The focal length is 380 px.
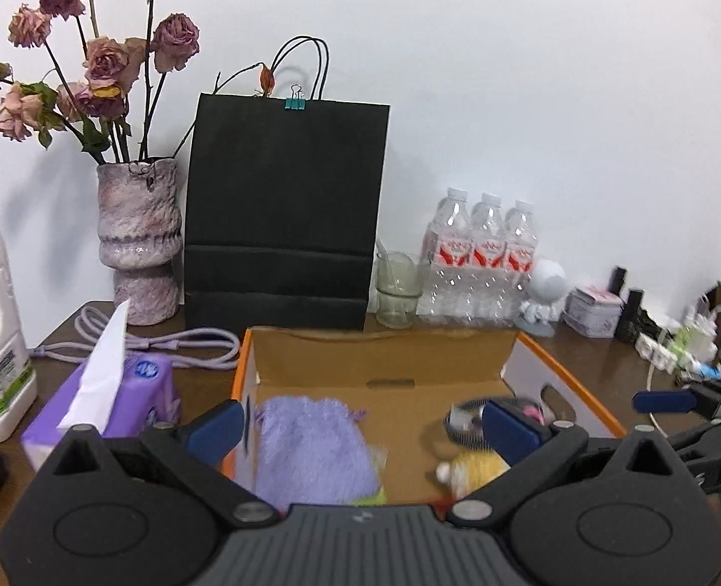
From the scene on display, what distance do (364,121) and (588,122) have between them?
45.5 cm

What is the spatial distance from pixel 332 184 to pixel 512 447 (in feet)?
1.318

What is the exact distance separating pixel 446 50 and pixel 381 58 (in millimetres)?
108

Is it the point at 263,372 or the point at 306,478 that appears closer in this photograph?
the point at 306,478

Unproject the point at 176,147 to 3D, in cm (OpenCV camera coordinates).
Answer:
(-28.4, -22.8, 49.9)

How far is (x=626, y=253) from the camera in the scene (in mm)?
668

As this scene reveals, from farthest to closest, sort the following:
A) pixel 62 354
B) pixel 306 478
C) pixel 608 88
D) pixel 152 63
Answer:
pixel 608 88 > pixel 152 63 > pixel 62 354 > pixel 306 478

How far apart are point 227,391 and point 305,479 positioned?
0.161m

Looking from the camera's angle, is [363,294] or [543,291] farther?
[543,291]

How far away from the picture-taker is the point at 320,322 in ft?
1.668

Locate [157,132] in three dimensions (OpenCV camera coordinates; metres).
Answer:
(-0.318, -0.255, 0.487)

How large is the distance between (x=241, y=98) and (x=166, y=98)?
0.176 metres

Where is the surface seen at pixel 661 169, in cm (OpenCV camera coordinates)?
(66.9, -28.6, 60.2)

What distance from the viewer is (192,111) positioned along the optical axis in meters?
0.485

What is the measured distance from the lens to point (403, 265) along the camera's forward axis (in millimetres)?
597

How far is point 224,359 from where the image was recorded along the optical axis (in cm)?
42.3

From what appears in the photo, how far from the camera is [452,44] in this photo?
49.2 centimetres

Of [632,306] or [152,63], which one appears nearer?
[152,63]

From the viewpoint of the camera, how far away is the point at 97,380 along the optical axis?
0.218m

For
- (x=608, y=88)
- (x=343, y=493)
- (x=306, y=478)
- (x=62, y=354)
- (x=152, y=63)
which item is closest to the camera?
(x=343, y=493)

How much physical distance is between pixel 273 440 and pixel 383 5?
0.609 meters

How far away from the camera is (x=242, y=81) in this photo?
45.1 cm

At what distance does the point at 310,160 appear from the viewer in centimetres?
44.2
